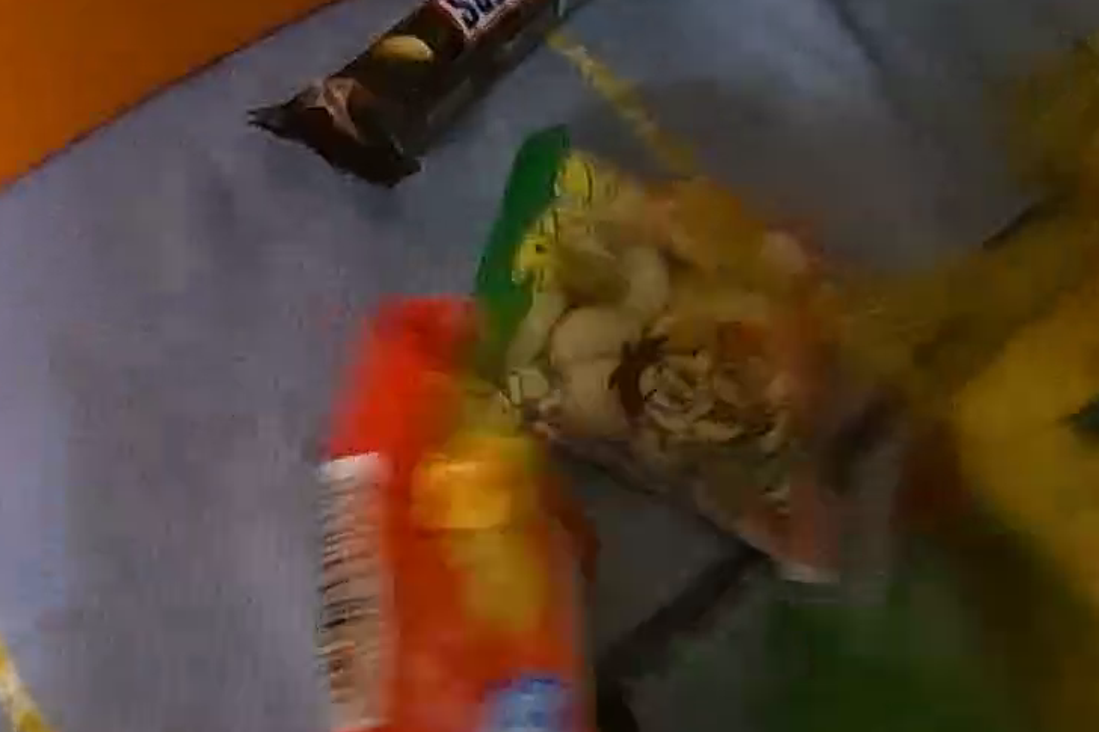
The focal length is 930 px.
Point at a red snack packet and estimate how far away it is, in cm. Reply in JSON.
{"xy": [453, 595], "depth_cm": 8.6}
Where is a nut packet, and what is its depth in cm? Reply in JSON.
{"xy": [654, 329], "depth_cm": 13.3}
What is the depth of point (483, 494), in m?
0.088
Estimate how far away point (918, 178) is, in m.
0.166
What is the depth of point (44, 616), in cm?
12.4
